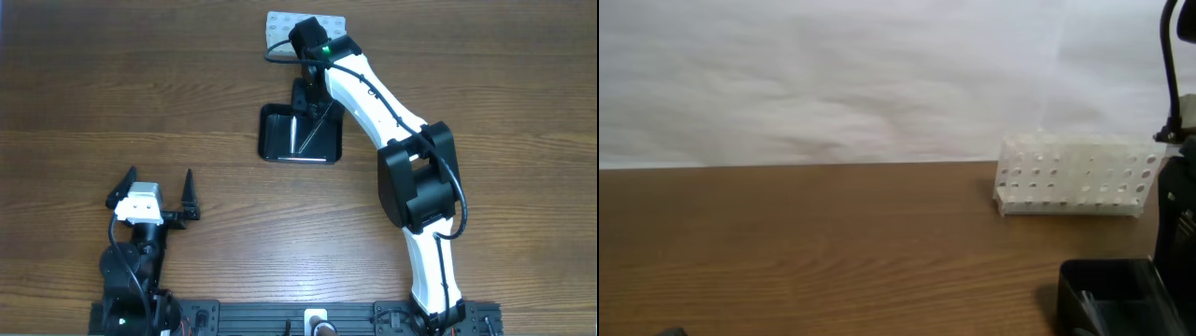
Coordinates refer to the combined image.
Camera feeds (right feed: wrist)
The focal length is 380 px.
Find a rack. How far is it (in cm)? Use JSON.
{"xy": [1078, 176], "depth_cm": 46.0}
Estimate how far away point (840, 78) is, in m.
0.568
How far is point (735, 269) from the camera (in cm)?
40.1
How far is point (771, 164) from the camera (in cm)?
63.8
